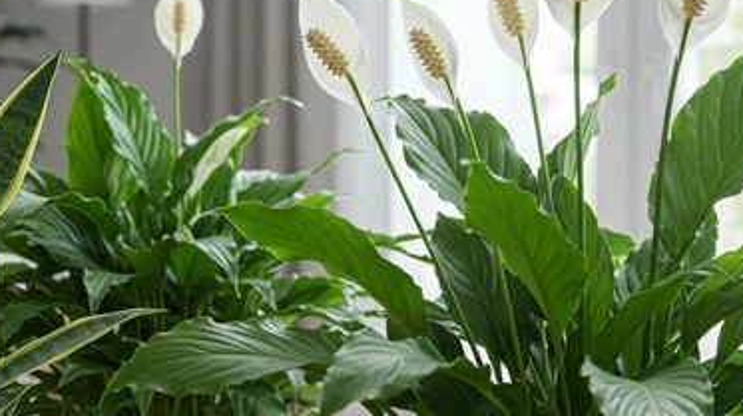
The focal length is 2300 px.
1. depth of the peace lily plant seen at (144, 261)
Tell me briefly.
Roughly 201 centimeters.
2. Estimate the distance from the camera to the flower stem seen at (662, 154). Tell me briefly.
177 centimeters.
3. Which has the lower depth value, the point at (688, 399) or the point at (228, 287)? Answer in a sentence.
That would be the point at (688, 399).
